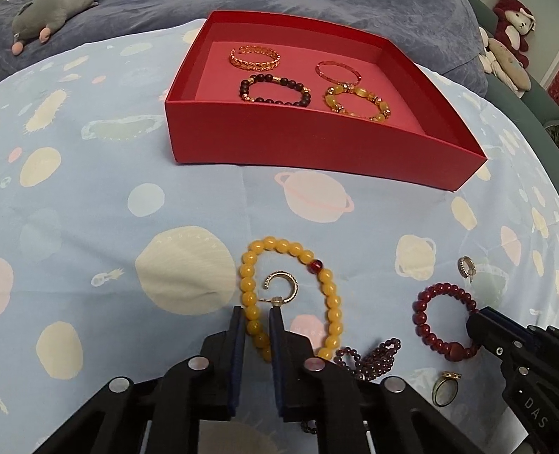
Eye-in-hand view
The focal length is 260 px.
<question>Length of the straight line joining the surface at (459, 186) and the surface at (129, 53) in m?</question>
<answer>0.409 meters</answer>
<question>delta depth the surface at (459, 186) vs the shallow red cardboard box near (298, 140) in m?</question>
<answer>0.043 meters</answer>
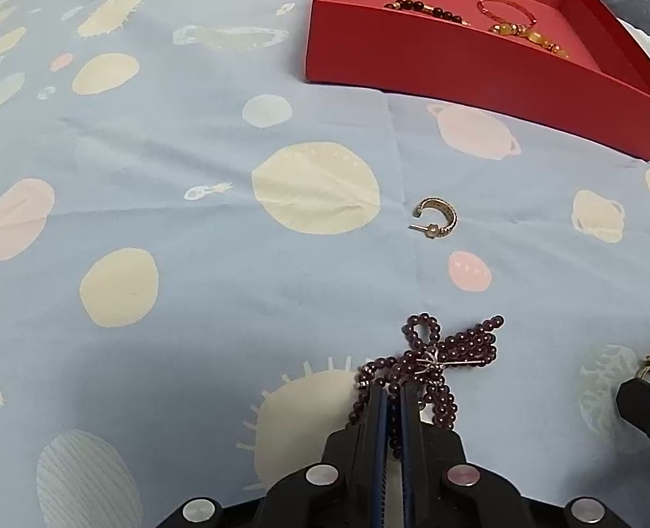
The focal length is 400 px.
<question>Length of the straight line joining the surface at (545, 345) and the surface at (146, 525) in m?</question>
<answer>0.161 meters</answer>
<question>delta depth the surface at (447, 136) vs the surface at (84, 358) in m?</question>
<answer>0.062 meters</answer>
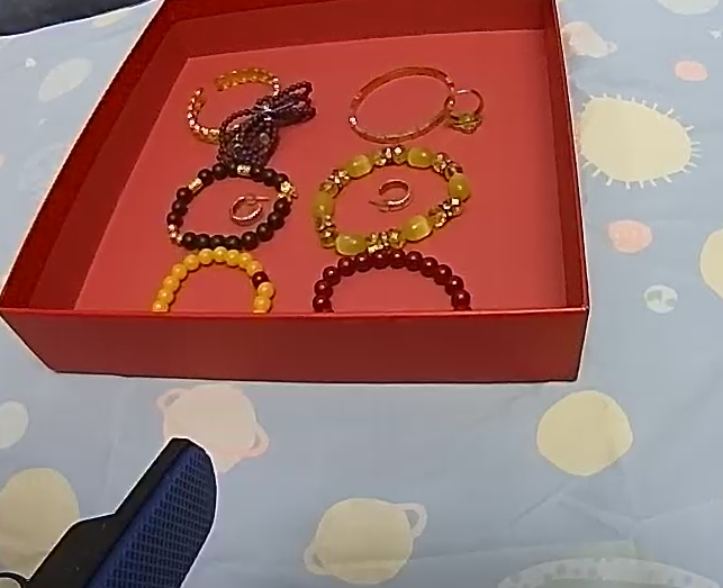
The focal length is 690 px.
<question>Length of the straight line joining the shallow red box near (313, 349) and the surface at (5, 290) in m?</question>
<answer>0.142 meters</answer>
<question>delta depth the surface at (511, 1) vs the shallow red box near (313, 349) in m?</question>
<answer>0.120 meters</answer>
